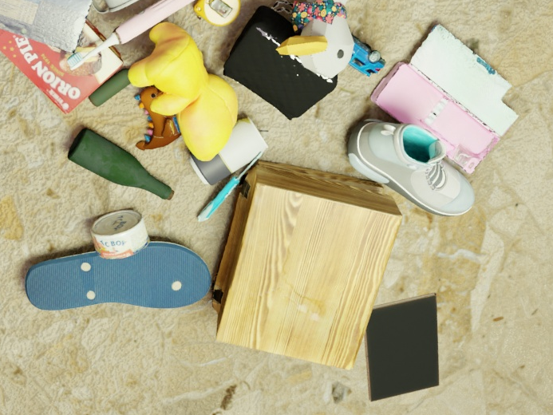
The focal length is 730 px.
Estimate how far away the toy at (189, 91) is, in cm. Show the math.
Edges: (149, 33), (230, 134)
Real size across the line of sight ≈ 18.7 cm
Apparent size = √((230 - 149)² + (134 - 33)²) = 129 px
Depth = focal length × real size / apparent size = 730 × 18.7 / 129 = 105.8 cm
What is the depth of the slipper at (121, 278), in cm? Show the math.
Edges: (24, 277), (210, 274)
Real size across the line of sight ≈ 30.0 cm
Apparent size = √((210 - 24)² + (277 - 274)²) = 186 px
Depth = focal length × real size / apparent size = 730 × 30.0 / 186 = 117.7 cm
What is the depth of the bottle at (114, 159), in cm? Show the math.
Edges: (73, 141), (172, 194)
Real size across the line of sight ≈ 17.3 cm
Apparent size = √((172 - 73)² + (194 - 141)²) = 112 px
Depth = focal length × real size / apparent size = 730 × 17.3 / 112 = 112.8 cm
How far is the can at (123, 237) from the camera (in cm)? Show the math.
Edges: (93, 243), (145, 225)
Real size across the line of sight ≈ 8.6 cm
Apparent size = √((145 - 93)² + (243 - 225)²) = 55 px
Depth = focal length × real size / apparent size = 730 × 8.6 / 55 = 114.1 cm
